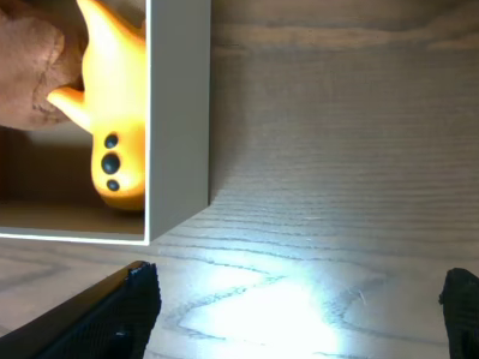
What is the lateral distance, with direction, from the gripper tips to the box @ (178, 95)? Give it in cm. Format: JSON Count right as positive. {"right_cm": -7.9}
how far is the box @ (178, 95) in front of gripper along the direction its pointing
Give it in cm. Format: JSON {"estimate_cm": 17.5}
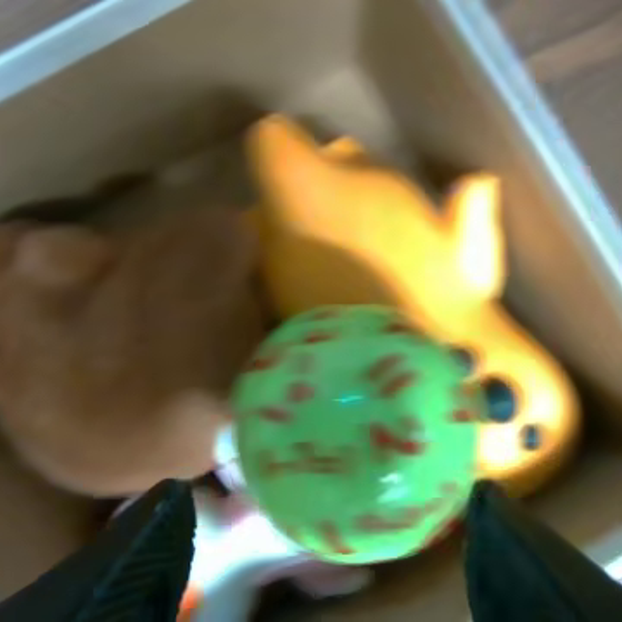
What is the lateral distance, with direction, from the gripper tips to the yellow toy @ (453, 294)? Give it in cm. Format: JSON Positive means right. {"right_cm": 4.2}
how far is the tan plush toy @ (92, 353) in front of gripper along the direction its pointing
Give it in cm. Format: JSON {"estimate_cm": 6.5}
